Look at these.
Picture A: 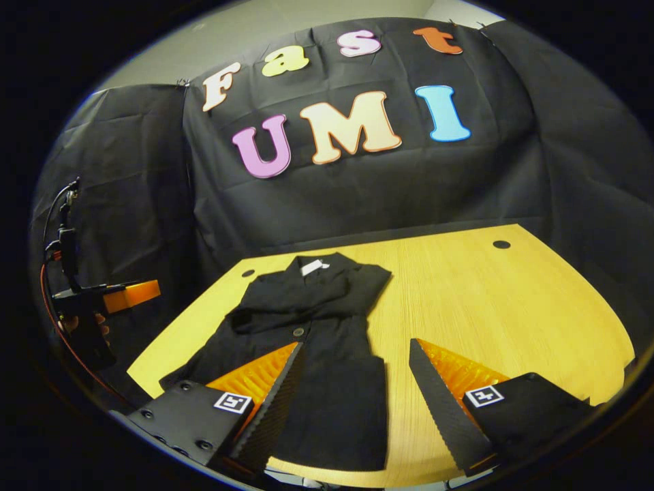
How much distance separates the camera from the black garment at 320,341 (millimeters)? 361mm
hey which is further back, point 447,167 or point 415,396 point 447,167
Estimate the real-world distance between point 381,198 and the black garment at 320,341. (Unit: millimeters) 702mm
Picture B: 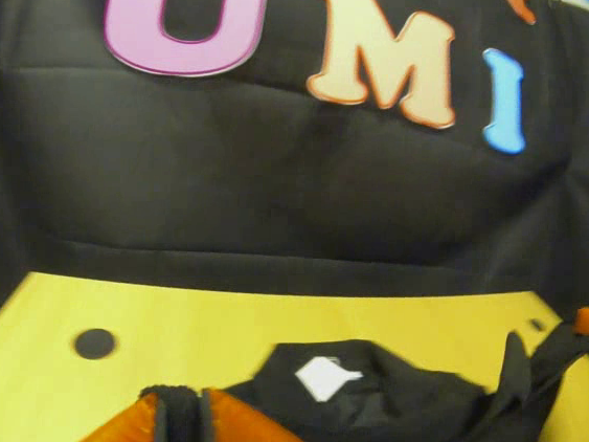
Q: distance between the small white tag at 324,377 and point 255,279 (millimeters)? 341mm
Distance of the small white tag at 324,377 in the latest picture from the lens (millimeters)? 318mm
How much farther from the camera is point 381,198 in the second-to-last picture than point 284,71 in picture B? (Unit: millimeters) 382mm
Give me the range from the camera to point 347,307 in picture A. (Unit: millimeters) 420mm
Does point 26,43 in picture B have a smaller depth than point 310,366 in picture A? no
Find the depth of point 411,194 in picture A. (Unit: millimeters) 838mm
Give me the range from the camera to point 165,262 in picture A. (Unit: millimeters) 882mm
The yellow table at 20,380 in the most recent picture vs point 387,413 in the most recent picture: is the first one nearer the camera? yes
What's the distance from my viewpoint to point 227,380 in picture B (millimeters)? 290mm
